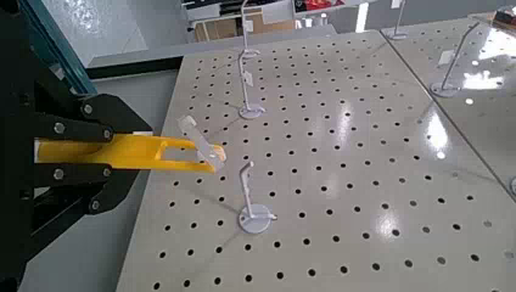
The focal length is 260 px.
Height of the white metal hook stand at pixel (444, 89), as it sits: 3 cm
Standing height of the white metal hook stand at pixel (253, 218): 9 cm
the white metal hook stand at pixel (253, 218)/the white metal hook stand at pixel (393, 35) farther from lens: The white metal hook stand at pixel (393, 35)
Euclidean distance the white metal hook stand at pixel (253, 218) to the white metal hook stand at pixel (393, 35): 45 cm
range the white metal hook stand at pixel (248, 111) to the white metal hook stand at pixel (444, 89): 29 cm
